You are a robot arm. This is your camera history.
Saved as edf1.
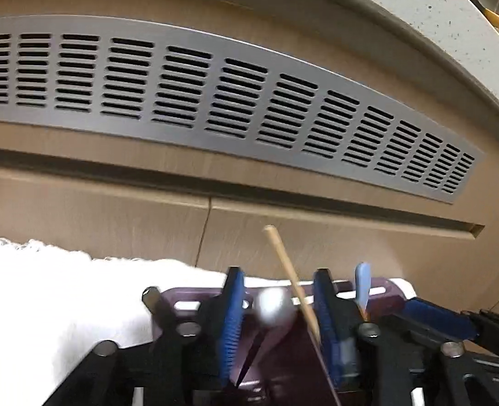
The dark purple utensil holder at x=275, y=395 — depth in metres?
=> 0.206
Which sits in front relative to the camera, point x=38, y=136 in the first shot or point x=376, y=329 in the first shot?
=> point x=376, y=329 in the first shot
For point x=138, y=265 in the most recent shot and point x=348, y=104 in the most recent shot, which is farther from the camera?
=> point x=138, y=265 in the most recent shot
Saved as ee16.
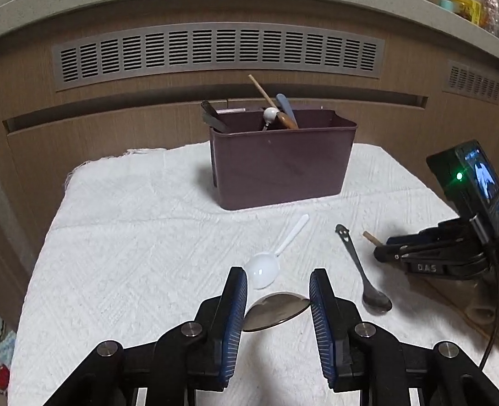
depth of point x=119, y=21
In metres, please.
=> 0.337
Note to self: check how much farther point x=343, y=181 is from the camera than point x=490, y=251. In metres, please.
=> 0.239
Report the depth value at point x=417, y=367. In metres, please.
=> 0.059
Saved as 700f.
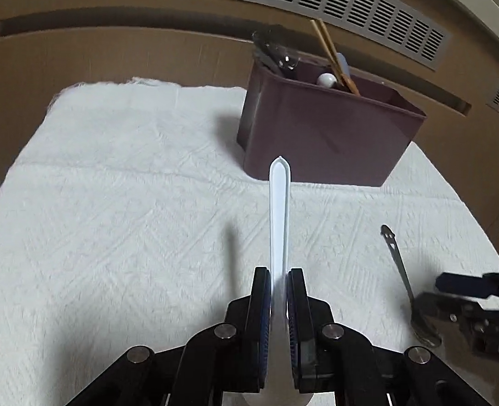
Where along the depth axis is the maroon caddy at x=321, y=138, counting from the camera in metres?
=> 0.250
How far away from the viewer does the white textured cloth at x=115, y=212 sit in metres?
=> 0.205
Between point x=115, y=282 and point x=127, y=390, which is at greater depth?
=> point x=115, y=282
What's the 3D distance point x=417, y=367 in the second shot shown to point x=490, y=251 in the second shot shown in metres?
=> 0.159
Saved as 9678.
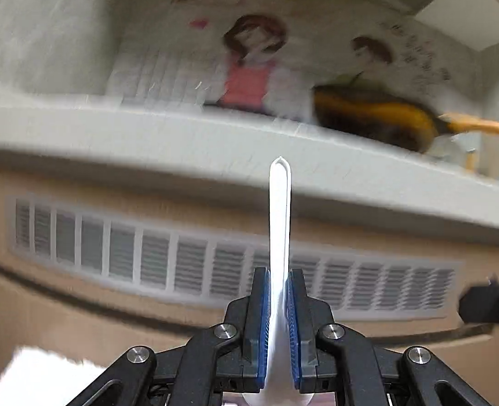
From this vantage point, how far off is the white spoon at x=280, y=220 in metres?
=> 0.140
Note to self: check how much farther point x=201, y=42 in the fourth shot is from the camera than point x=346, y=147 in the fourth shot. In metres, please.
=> 0.547
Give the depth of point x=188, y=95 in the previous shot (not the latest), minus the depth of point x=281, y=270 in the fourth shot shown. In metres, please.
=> 0.230
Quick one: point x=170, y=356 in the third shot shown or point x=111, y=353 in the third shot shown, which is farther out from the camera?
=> point x=111, y=353 in the third shot shown
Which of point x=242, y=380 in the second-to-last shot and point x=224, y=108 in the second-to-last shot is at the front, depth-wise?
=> point x=242, y=380 in the second-to-last shot
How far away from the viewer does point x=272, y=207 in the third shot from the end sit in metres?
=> 0.370
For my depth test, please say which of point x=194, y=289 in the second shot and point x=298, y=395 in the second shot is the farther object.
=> point x=194, y=289 in the second shot
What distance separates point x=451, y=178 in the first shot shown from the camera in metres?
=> 0.262
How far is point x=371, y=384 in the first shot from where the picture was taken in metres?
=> 0.057
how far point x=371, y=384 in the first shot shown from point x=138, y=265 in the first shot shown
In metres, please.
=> 0.249
